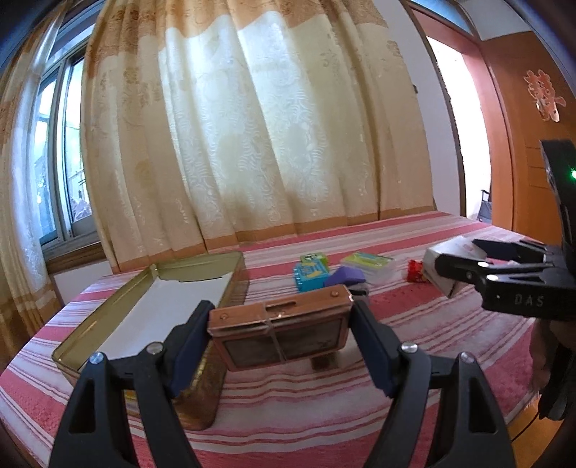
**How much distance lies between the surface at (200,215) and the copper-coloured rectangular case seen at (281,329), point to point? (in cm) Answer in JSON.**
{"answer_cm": 50.5}

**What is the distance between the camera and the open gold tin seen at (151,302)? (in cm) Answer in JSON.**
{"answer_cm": 31.5}

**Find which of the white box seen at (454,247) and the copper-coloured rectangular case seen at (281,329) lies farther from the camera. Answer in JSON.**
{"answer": "white box"}

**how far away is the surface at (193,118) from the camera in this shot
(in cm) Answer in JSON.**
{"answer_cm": 46.7}

